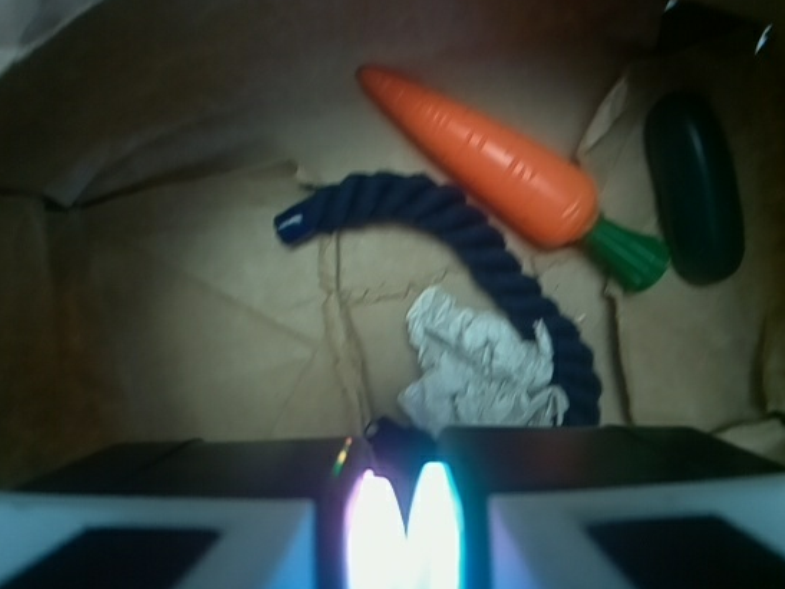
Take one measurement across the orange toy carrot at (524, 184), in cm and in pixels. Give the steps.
Real span ~ 13.3 cm
Edge pixels: (359, 74), (661, 275)
Apparent span = sqrt((661 - 359)**2 + (275 - 74)**2) = 363 px
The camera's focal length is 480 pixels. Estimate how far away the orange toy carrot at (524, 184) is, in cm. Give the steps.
Distance = focal length * real span / apparent span = 480 * 13.3 / 363 = 17.6 cm
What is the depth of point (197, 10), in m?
0.123
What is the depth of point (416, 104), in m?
0.171
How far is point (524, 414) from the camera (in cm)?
17.8
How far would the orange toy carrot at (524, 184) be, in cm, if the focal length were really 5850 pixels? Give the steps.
Distance = focal length * real span / apparent span = 5850 * 13.3 / 363 = 214.3 cm
